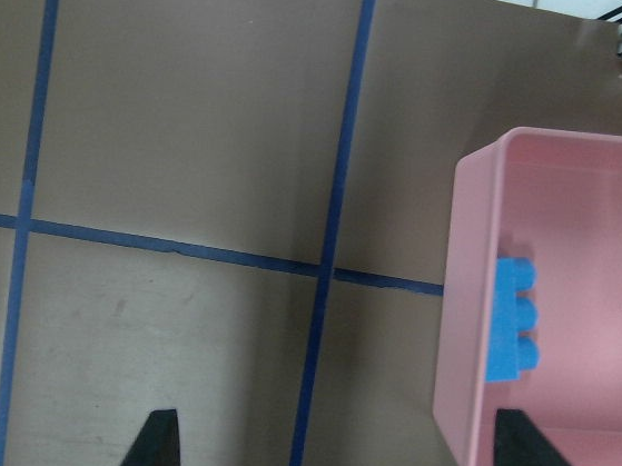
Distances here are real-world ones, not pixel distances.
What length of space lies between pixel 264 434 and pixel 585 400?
10.46 inches

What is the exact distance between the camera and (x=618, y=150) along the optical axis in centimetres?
37.1

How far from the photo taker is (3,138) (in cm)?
38.4

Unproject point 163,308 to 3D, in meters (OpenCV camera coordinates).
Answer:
(-0.117, 0.060, 0.405)

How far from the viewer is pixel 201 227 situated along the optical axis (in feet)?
1.313

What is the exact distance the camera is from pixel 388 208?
408 millimetres

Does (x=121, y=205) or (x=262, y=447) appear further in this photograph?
(x=262, y=447)

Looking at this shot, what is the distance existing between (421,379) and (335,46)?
0.897 ft

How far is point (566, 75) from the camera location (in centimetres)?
40.5

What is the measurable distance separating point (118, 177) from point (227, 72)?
0.378 ft

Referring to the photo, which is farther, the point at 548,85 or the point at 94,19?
the point at 548,85

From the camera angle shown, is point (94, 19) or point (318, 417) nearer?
point (94, 19)

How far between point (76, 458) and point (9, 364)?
3.67 inches

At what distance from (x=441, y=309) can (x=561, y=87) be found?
7.79 inches

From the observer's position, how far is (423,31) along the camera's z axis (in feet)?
1.296

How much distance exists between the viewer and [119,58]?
384 mm

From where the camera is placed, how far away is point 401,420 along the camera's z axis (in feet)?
1.400

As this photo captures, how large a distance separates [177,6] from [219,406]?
31.3 centimetres

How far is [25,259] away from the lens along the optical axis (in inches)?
15.52

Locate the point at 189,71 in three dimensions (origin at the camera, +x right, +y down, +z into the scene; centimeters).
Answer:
(-9.2, -12.2, 38.8)

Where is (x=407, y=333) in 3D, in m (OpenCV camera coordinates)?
(0.078, 0.081, 0.419)
